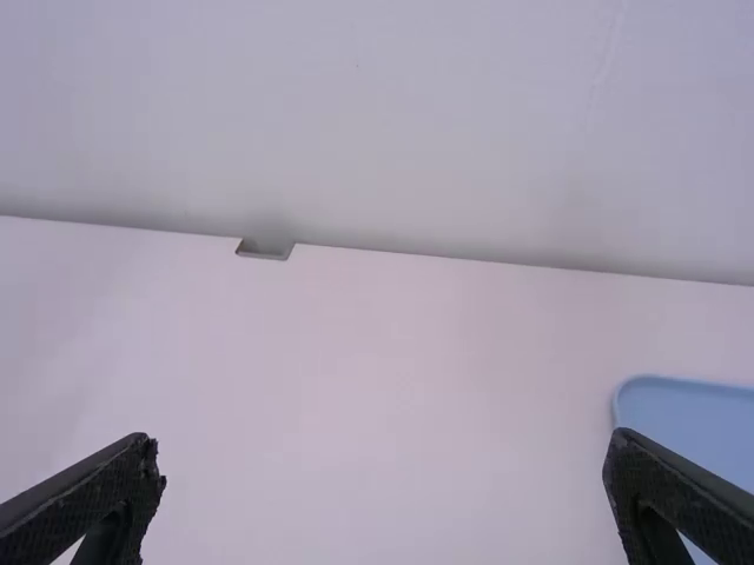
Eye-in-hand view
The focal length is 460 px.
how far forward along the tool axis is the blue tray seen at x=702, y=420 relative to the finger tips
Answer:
approx. 8.4 inches
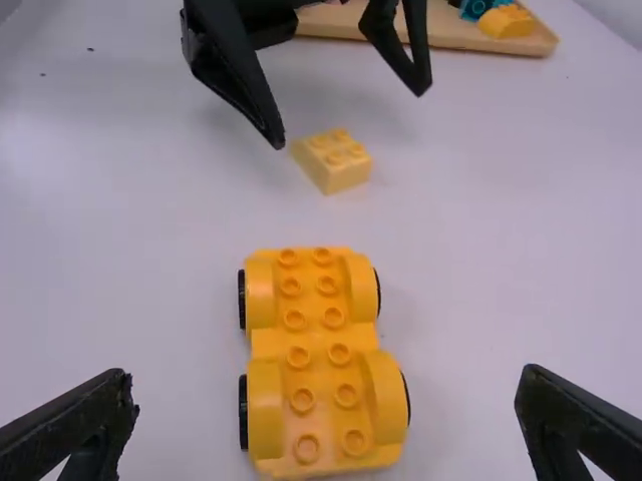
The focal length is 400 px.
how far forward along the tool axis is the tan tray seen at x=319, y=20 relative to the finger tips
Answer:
approx. 14.7 inches
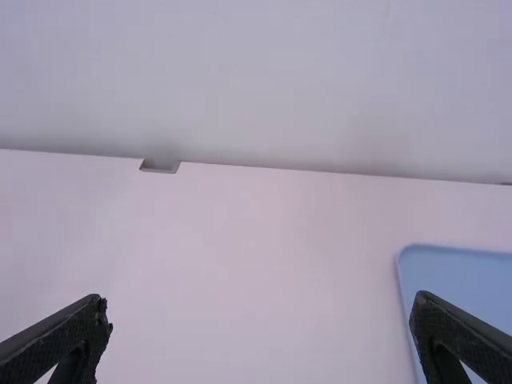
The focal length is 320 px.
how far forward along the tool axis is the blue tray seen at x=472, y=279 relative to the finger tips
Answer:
approx. 8.6 inches
